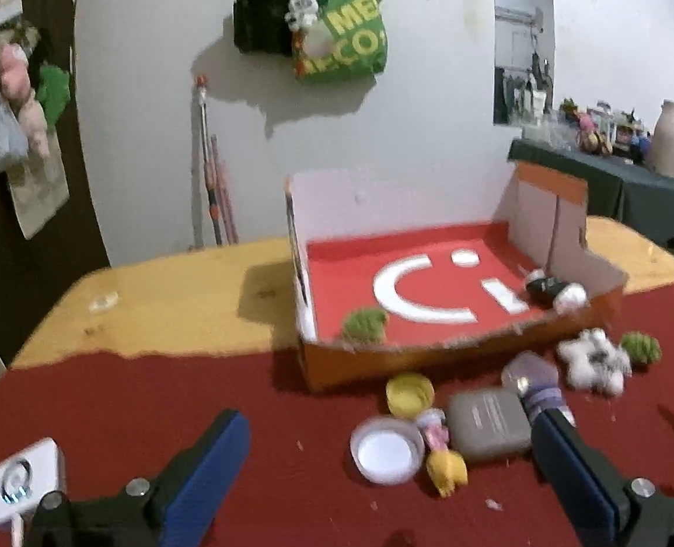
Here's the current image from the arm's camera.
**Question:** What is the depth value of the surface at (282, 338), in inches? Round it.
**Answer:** Maybe 12 inches.

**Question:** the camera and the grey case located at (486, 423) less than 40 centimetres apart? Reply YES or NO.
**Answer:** YES.

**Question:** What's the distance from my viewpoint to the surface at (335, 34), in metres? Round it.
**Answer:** It's about 1.00 metres away.

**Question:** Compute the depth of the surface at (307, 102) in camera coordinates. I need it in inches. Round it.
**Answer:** 50 inches.

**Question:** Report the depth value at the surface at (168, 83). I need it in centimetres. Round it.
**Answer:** Depth: 117 centimetres.

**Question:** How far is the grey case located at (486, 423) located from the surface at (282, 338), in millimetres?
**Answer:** Looks like 190 millimetres.

